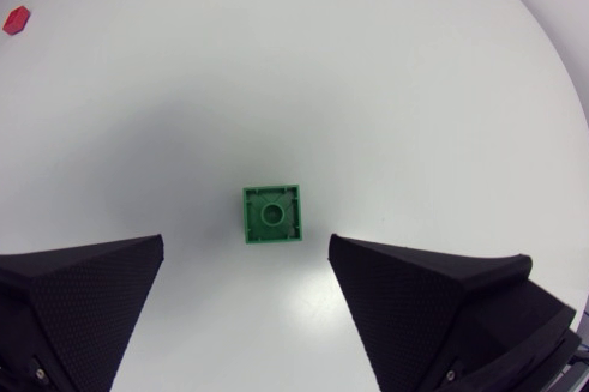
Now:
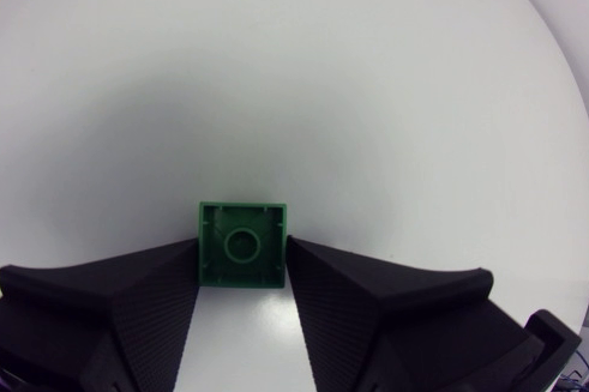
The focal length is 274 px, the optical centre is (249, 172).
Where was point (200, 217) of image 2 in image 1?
[244, 198]
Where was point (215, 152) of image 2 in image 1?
[250, 154]
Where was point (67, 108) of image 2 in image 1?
[131, 130]
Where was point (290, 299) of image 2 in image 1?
[312, 253]
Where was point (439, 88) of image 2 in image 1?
[414, 89]
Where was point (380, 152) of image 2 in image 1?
[368, 144]
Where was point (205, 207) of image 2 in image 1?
[247, 191]
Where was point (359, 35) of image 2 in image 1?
[347, 56]
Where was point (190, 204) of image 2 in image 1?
[236, 191]
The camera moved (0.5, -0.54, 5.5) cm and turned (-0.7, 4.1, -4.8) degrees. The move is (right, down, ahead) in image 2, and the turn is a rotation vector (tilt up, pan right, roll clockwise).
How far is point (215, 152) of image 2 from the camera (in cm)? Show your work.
Match in image 1: (250, 154)
Lens distortion: small
With the camera's turn undone = (250, 154) rotated by (0.7, -4.1, 4.8) degrees = (232, 150)
Shift in x = 232 - 215 = 17 px
Pixels from centre = 232 - 249 = -17 px
Depth = (focal length * move right - pixels from centre * move ahead) / shift = (274 * 0.5 - (-17) * 5.5) / 17 = (137 - (-93.5)) / 17 = 230.5 / 17 = 13.6 cm
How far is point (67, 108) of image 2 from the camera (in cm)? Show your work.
Match in image 1: (131, 130)
Lens distortion: too large to triangulate
Depth by eye ≈ 12.9 cm
